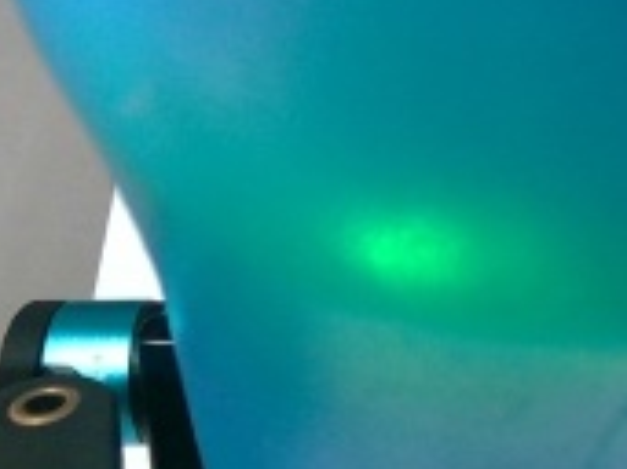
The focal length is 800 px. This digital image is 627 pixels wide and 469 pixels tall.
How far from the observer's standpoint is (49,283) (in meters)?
1.115

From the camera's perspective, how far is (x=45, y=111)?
134.1 centimetres

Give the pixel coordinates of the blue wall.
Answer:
[573,141]

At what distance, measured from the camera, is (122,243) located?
0.303m

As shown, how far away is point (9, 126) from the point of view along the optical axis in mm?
1323
